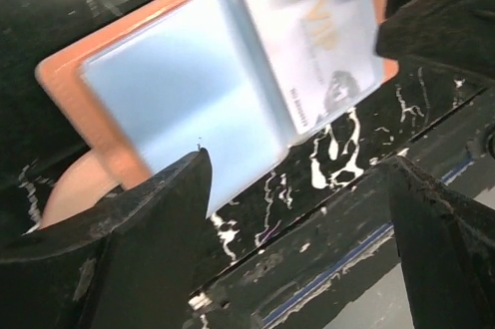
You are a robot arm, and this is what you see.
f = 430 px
Operator: how far do the fingers have to go forward to get to the card holder at (232,67)
Use a full sentence.
Robot: Counting only the direction the gripper points, the card holder at (232,67) is ahead of the jaw tips by 0.049 m.
Operator: gripper to the card holder at (232,67): go left or go right? Use a full sentence.
Robot: To line up with the card holder at (232,67), the gripper must shift left.
